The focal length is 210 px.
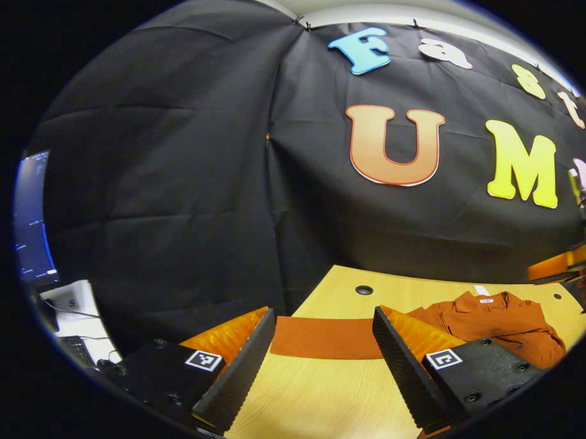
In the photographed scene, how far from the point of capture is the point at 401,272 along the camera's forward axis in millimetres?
610

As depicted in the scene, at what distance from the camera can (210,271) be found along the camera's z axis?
1.930ft

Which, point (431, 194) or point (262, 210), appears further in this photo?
point (262, 210)

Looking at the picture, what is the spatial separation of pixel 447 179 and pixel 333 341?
575 millimetres

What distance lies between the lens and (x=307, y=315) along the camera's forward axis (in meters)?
0.430

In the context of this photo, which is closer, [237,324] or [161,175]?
[237,324]

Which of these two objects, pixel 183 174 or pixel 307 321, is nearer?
pixel 307 321

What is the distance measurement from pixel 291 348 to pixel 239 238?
42.0cm

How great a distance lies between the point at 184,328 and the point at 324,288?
49.9 cm

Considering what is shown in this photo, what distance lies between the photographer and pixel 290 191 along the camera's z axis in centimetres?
69.9

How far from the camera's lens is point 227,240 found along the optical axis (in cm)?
61.9

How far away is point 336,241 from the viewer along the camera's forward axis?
0.698 meters

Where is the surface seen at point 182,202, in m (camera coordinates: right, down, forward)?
(-0.314, -0.055, 0.515)

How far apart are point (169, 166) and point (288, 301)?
705 mm

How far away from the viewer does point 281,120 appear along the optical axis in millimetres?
646

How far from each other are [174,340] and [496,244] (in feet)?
3.713

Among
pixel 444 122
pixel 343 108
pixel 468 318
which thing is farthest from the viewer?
pixel 343 108

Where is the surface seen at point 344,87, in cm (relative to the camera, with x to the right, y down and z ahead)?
(15.6, -53.7, 56.9)

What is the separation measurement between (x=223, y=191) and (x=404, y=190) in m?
0.542

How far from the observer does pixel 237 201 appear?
0.626 m

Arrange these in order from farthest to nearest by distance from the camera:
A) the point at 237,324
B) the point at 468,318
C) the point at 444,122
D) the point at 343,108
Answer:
the point at 343,108 > the point at 444,122 > the point at 468,318 > the point at 237,324

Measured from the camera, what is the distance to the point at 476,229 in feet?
1.439

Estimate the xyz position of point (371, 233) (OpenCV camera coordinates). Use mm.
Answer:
(248, 50, 618)
